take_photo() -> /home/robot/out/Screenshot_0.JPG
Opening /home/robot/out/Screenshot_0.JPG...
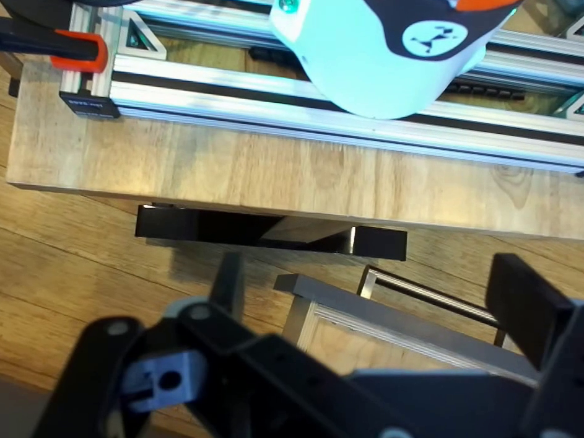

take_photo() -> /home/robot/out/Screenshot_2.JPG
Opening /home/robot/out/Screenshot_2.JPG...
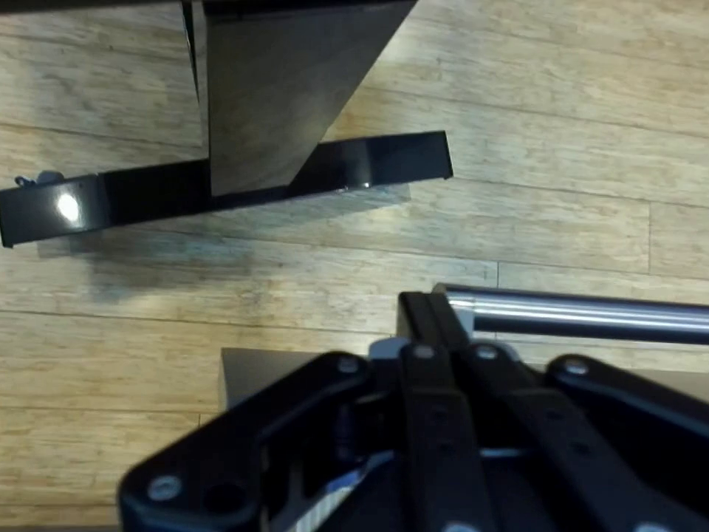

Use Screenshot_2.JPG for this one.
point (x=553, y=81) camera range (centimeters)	100
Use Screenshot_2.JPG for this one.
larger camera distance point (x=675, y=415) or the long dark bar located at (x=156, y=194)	long dark bar located at (x=156, y=194)
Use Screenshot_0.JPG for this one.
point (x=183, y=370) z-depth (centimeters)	11
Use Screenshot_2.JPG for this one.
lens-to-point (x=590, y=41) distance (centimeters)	103
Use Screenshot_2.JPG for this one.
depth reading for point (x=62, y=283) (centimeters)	78
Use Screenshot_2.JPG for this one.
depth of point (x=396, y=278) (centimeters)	90
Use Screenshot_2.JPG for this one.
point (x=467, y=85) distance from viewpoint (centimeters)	96
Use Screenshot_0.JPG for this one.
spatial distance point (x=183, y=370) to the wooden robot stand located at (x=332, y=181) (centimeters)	31
